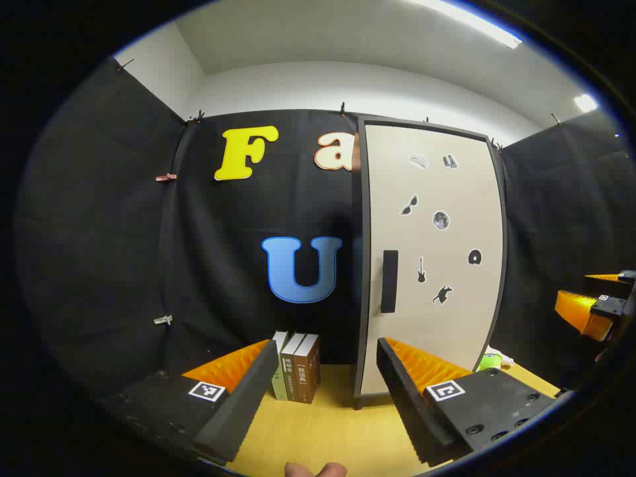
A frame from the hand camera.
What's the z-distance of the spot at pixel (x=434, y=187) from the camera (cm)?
roughly 41.0cm
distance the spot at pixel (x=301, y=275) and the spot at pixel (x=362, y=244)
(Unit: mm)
roughly 479mm
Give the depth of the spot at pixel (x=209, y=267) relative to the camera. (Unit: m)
roughly 0.820m
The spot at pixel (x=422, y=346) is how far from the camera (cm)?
roughly 40.6cm
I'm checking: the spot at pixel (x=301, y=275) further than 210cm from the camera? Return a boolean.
false
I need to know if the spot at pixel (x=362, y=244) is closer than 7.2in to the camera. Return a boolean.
false
